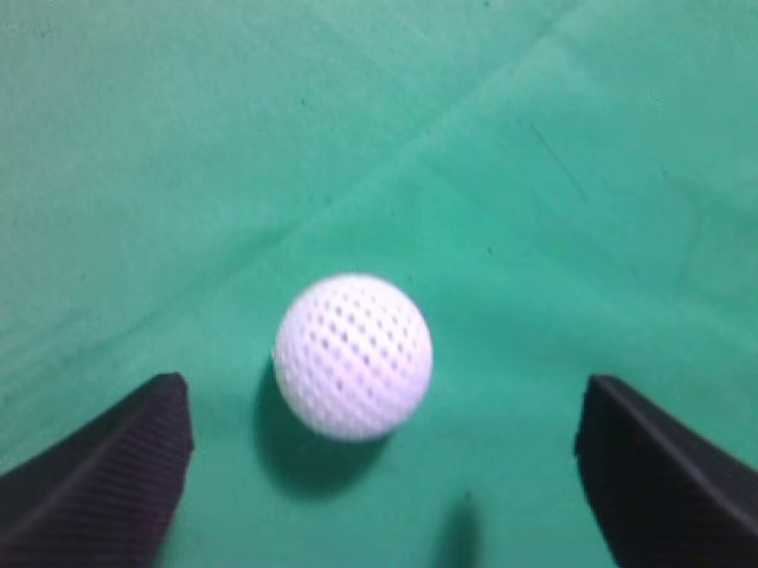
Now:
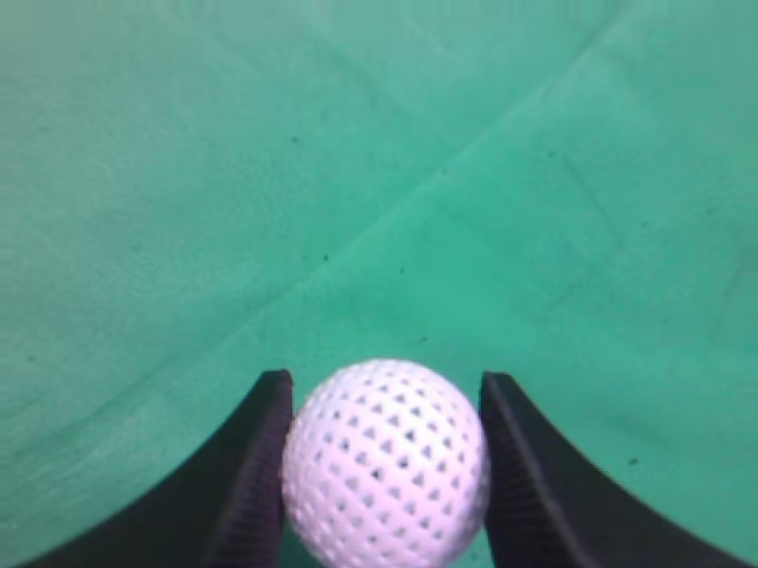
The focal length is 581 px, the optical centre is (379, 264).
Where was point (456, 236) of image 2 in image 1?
[439, 187]
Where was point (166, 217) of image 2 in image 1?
[198, 162]
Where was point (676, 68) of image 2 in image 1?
[622, 51]
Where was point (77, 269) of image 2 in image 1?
[125, 202]
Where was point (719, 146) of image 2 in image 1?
[665, 117]
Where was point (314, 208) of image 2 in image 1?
[318, 159]
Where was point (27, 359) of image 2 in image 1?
[80, 277]
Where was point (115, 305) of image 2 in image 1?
[154, 234]
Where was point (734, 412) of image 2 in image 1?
[704, 360]
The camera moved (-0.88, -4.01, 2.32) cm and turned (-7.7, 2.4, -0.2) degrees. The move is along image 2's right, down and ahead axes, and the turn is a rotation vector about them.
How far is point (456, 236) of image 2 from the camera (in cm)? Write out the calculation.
Match in image 1: (439, 187)
Lens distortion: small
With the camera's turn undone = (439, 187) rotated by (7.7, -2.4, 0.2) degrees = (416, 106)
Disparity in y = 106 - 236 = -130 px
Pixels from centre = 106 - 264 = -158 px
Depth = (focal length · move down - pixels from centre · move ahead) / disparity = (581 · (-4.01) - (-158) · 2.32) / (-130) = (-2329.81 - (-366.56)) / (-130) = -1963.25 / (-130) = 15.1 cm
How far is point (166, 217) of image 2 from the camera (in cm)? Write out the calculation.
Match in image 1: (198, 162)
Lens distortion: small
With the camera's turn undone = (198, 162) rotated by (7.7, -2.4, 0.2) degrees = (165, 76)
Disparity in y = 76 - 217 = -141 px
Pixels from centre = 76 - 264 = -188 px
Depth = (focal length · move down - pixels from centre · move ahead) / disparity = (581 · (-4.01) - (-188) · 2.32) / (-141) = (-2329.81 - (-436.16)) / (-141) = -1893.65 / (-141) = 13.4 cm
